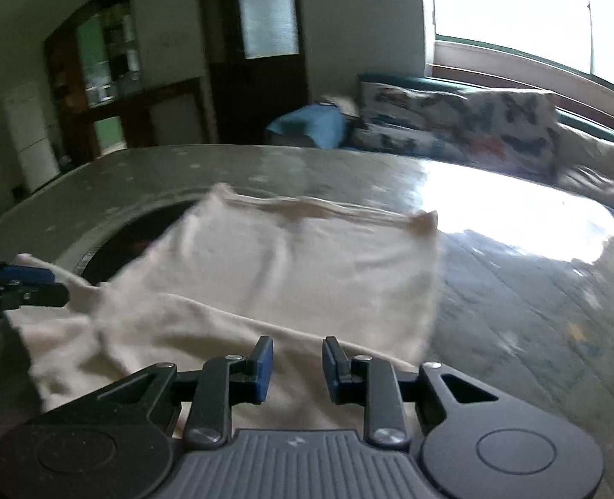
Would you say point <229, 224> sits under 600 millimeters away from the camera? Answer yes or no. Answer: yes
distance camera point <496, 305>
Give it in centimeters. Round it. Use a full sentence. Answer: The distance between the lens and point <496, 305> is 22 centimeters.
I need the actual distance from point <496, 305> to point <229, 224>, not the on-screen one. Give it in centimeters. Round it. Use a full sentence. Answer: The vector from point <496, 305> to point <229, 224> has a length of 29 centimeters.
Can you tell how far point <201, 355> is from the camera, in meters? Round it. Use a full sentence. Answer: The camera sees point <201, 355> at a depth of 0.19 meters.
